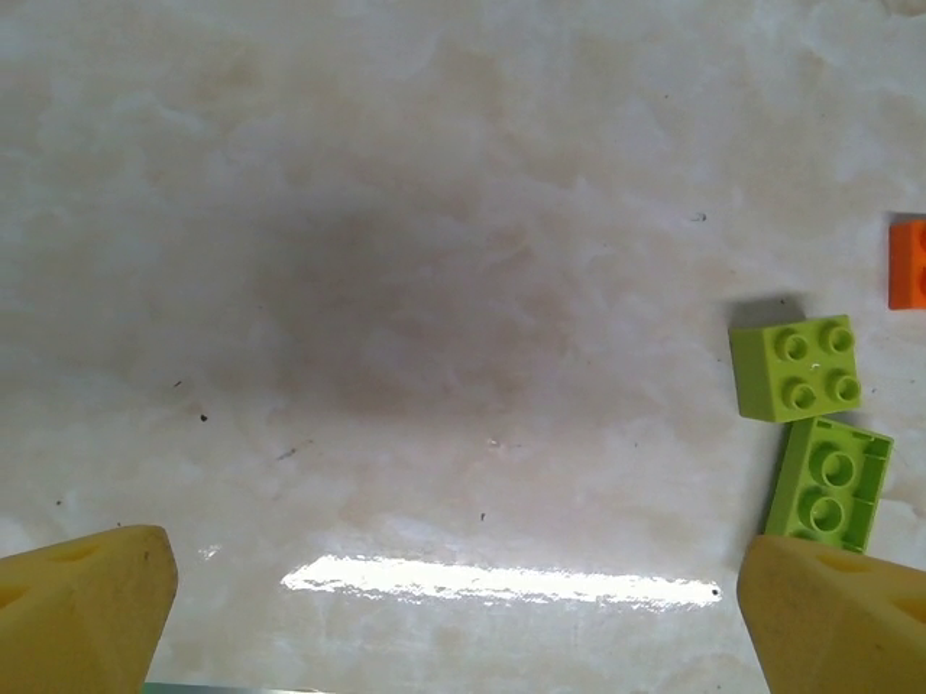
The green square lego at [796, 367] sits 0.145 m from the gripper's fingertips.
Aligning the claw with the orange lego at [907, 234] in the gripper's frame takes 0.162 m right and 0.021 m up.
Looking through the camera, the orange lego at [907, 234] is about 0.203 m away.
